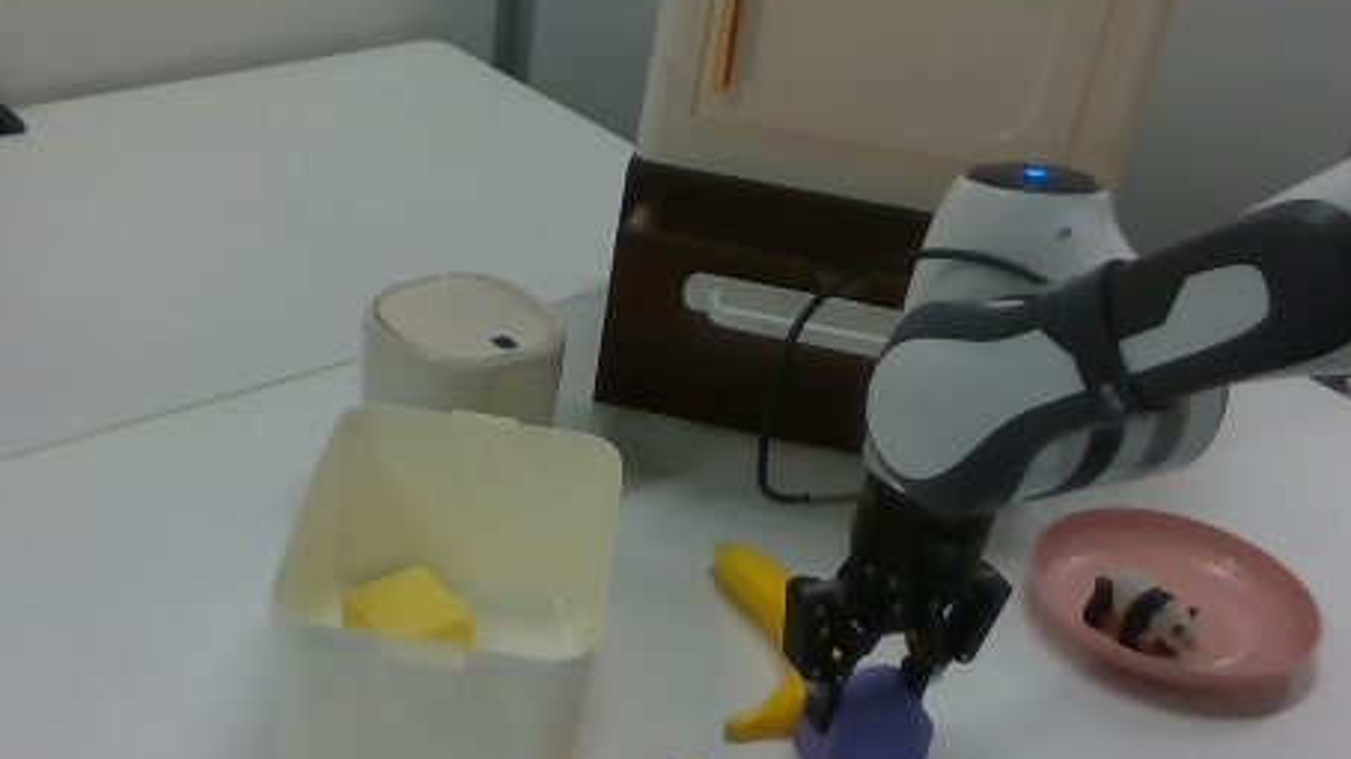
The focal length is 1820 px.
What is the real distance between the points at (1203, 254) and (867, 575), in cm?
34.5
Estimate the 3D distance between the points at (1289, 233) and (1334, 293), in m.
0.03
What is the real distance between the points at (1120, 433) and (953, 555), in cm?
17.5
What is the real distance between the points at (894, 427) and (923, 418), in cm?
2.0
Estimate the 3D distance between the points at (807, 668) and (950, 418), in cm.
26.8
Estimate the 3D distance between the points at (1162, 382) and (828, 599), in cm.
32.3
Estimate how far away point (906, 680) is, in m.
1.11
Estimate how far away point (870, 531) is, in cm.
101.8
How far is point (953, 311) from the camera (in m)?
0.83
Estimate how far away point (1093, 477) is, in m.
0.86
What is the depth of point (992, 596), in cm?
106.9
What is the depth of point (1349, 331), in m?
0.69
